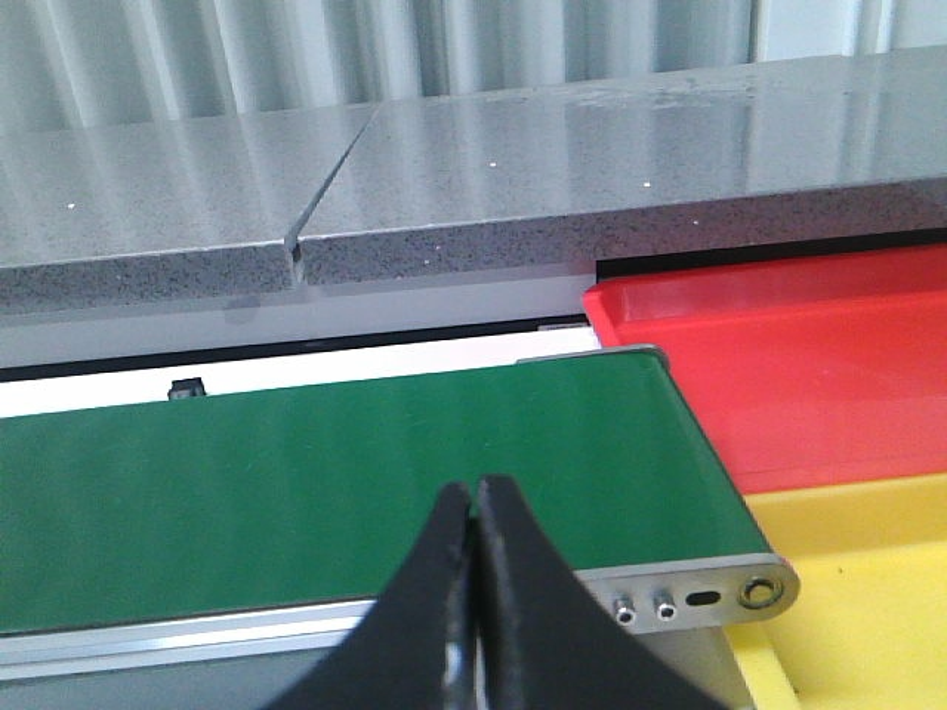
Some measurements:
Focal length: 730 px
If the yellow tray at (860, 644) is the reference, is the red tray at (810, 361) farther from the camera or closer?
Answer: farther
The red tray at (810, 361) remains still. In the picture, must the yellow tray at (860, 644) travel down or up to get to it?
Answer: up
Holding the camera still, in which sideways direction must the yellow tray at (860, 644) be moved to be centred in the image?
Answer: left
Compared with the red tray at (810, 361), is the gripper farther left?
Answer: yes
